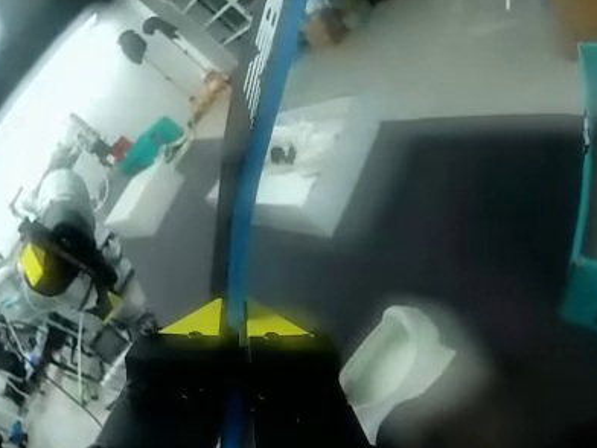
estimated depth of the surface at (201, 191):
1.1m
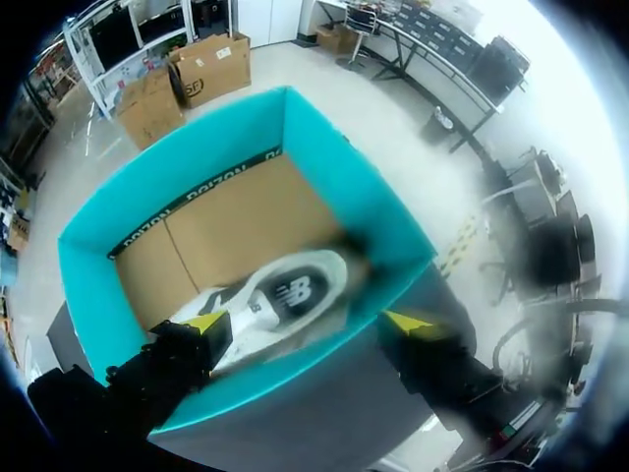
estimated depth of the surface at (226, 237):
0.3m
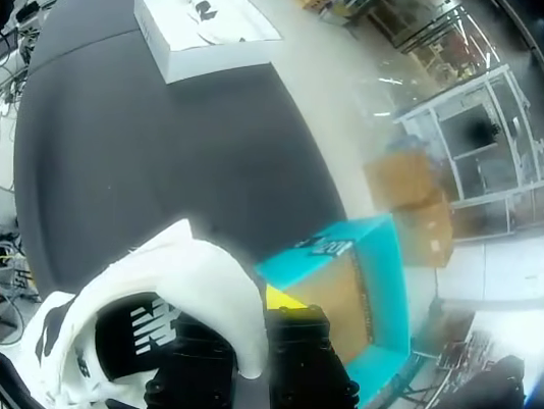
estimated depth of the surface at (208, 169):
0.4m
